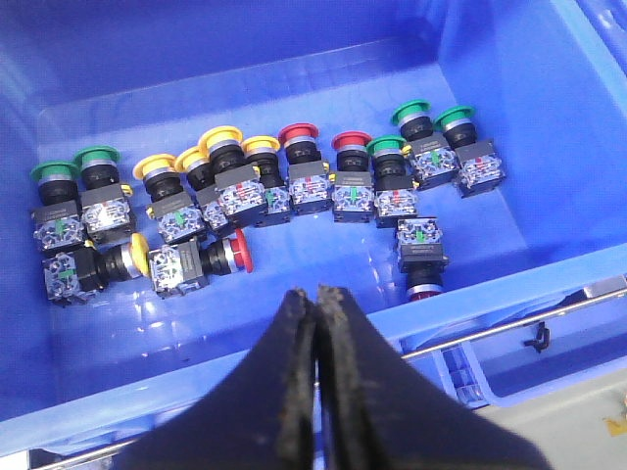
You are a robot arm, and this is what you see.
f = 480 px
Q: Which is the more faraway one, the spot at pixel (76, 280) or the spot at pixel (317, 25)?
A: spot at pixel (317, 25)
Q: What is the distance between the camera and the spot at pixel (306, 49), in centimetres? Leave out the unit.
A: 48.6
Q: How far from the camera would you say the spot at pixel (19, 444) is, in centimetres? Leave out the unit.
A: 20.8
Q: Camera-to-spot at pixel (143, 225) range, in centimetres? Leave out the unit.
A: 40.9
Q: I'm wondering how far the spot at pixel (19, 444) is from the spot at pixel (76, 280). Use centimetres. Leave out the unit.
A: 17.1
